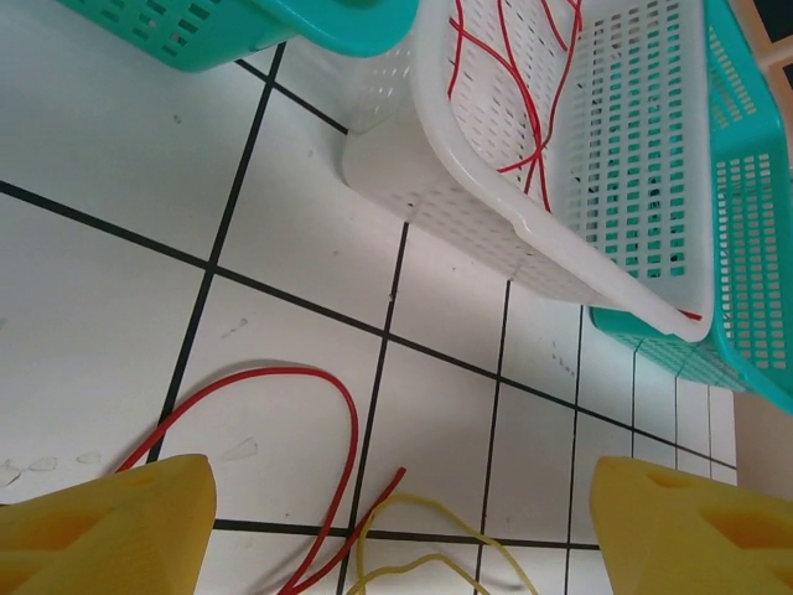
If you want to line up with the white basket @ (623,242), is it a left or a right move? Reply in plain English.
Right!

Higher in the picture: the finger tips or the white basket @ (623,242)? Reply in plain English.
In the picture, the white basket @ (623,242) appears higher than the finger tips.

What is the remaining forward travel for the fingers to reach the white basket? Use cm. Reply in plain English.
The white basket is 26.2 centimeters ahead.

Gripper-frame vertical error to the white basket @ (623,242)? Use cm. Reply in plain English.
It's 4.5 centimeters down.

